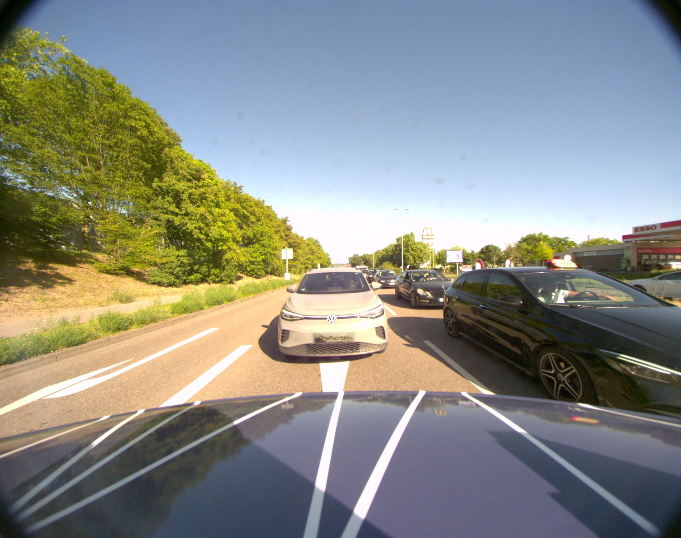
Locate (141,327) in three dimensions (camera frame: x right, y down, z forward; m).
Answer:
(-5.59, 1.57, 6.67)

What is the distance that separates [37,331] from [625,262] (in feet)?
185

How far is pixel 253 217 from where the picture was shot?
92.8ft

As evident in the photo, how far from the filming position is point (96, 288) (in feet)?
37.1

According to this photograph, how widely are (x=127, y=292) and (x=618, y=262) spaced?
5809 centimetres

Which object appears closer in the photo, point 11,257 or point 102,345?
point 102,345

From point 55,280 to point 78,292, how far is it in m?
1.07

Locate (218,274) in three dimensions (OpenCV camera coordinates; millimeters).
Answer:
(-10091, 273, 19574)

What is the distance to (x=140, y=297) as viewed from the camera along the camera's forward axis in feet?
39.1

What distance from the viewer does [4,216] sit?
30.3ft

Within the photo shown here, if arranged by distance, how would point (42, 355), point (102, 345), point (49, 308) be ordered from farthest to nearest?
1. point (49, 308)
2. point (102, 345)
3. point (42, 355)

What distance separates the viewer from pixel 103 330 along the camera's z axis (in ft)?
18.7

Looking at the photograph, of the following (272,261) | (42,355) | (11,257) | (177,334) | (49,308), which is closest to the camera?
(42,355)

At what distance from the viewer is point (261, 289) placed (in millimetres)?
15754

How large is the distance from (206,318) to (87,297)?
575 cm

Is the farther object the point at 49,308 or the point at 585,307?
the point at 49,308

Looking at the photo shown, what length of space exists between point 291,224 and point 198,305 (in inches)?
1505

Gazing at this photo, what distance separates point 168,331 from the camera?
7279mm

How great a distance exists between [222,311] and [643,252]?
54.7m

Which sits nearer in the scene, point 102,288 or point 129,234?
point 102,288

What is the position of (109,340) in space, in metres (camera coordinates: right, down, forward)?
(-5.59, 1.66, 5.75)

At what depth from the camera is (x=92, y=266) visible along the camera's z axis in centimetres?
1255

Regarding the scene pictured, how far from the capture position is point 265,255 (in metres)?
29.5
